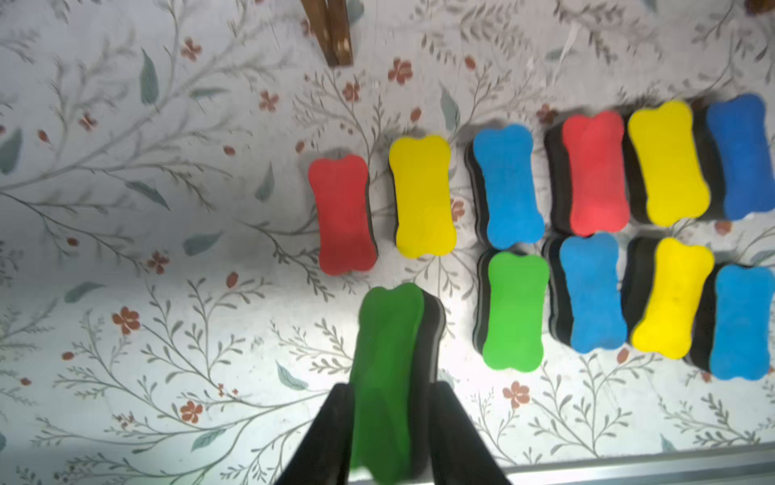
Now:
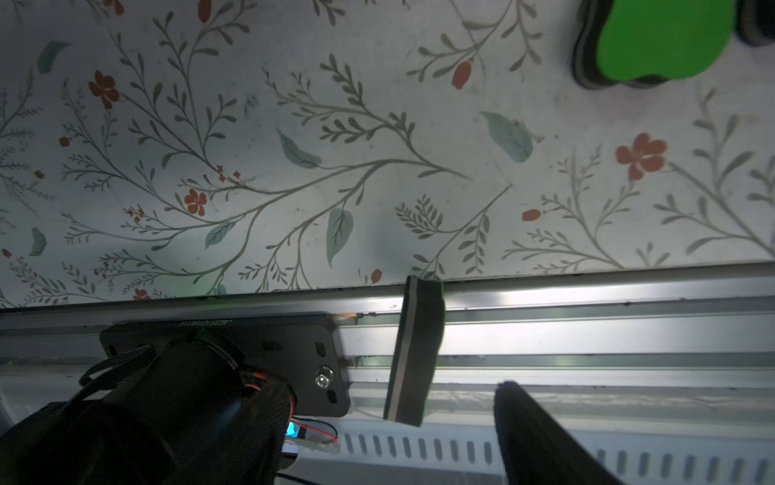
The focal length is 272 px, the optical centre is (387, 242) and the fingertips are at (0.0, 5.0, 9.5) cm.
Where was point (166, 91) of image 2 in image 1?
[185, 327]
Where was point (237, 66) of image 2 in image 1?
[251, 317]
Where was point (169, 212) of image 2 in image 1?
[161, 419]
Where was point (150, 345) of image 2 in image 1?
out of view
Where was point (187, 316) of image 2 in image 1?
out of view
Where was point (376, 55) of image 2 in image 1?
[354, 322]
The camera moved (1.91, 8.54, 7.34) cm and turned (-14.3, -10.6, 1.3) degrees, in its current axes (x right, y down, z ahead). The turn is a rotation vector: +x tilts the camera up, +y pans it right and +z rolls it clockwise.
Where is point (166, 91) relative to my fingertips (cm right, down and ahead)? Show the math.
In image 1: (185, 327)
Lens distortion: small, but non-square pixels can throw off triangulation
Estimated depth ≈ 15.1 cm
Right of the camera ≈ -12.3 cm
Down from the camera ≈ -7.8 cm
From the fingertips = (right, down, depth) − fingertips = (-12.3, -7.8, 15.1) − (0.0, 5.0, 9.5) = (-12.3, -12.8, 5.6) cm
If I closed now, would that point be between the fingertips? no
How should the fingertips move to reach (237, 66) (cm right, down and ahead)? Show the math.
In image 1: (251, 317)
Lens distortion: small, but non-square pixels can throw off triangulation
Estimated depth ≈ 14.0 cm
Right of the camera ≈ -7.7 cm
Down from the camera ≈ -8.5 cm
From the fingertips = (right, down, depth) − fingertips = (-7.7, -8.5, 14.0) − (0.0, 5.0, 9.5) = (-7.7, -13.5, 4.5) cm
If I closed now, would that point be between the fingertips? no
